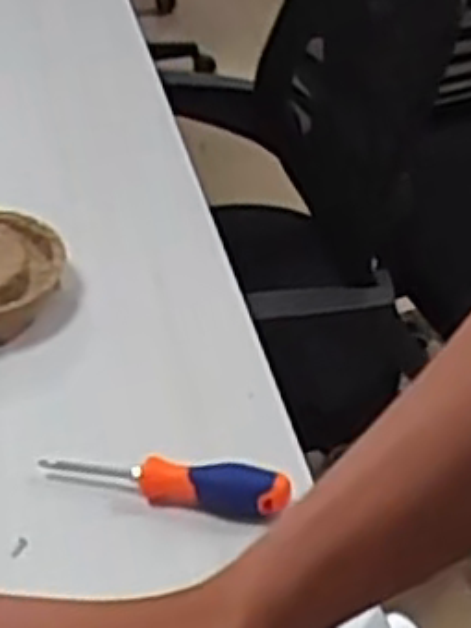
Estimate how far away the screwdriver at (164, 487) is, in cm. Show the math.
Opposite edges: (40, 459), (289, 502)
Real size across the line of sight ≈ 18.4 cm
Size in the image = √((289 - 40)² + (502 - 459)²) = 253 px
Focal length ≈ 1180 px
Distance from the camera = focal length · real size / size in the image = 1180 · 18.4 / 253 = 85.8 cm
